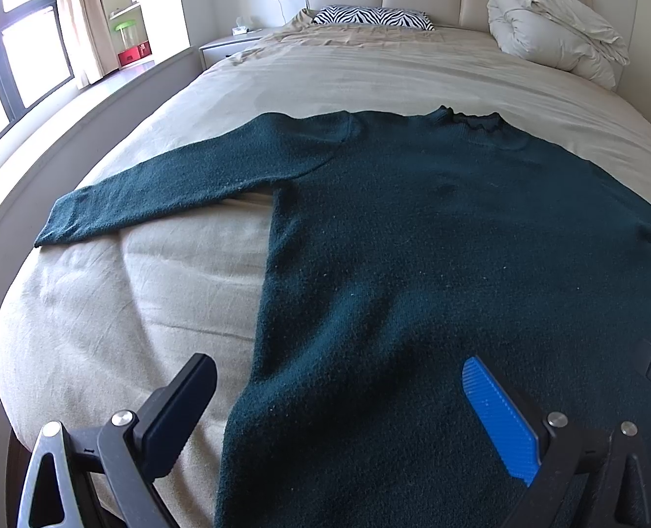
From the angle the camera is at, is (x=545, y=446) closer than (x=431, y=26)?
Yes

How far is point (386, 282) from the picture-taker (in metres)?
0.231

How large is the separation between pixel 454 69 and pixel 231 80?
1.835 ft

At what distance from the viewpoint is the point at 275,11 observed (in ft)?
5.195

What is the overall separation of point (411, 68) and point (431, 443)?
2.524 feet

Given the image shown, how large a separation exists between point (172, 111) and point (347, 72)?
1.286 feet

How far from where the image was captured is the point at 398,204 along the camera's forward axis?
275 mm

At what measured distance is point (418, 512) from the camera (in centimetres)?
12.7

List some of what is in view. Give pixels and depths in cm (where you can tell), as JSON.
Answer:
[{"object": "bed", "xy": [118, 301], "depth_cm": 23.4}, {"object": "zebra-print pillow", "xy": [371, 18], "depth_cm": 113.4}, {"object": "bundled white duvet", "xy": [553, 22]}, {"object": "dark green knit sweater", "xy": [411, 231], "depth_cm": 25.7}, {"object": "nightstand", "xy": [229, 44], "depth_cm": 144.4}]

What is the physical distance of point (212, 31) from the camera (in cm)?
170.9

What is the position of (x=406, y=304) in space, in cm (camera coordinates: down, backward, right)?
(3.0, -21.8, 6.0)

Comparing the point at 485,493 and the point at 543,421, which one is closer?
the point at 543,421

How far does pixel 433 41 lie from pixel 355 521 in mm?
1380

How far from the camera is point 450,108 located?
39.8 centimetres

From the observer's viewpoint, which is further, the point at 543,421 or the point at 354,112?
the point at 354,112

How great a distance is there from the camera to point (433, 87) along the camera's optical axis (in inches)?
20.40

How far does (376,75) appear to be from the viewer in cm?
56.4

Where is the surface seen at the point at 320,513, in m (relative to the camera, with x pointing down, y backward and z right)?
(0.145, -0.131, -0.005)
